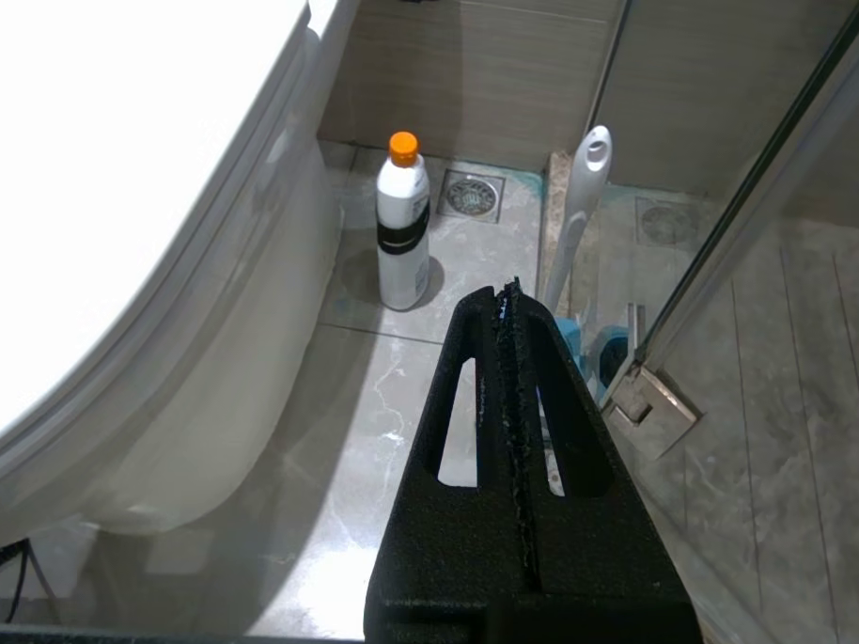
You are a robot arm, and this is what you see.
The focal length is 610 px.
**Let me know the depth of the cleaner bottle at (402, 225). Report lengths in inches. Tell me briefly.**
The estimated depth of the cleaner bottle at (402, 225) from the camera is 28 inches.

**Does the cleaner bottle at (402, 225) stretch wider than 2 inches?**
Yes.

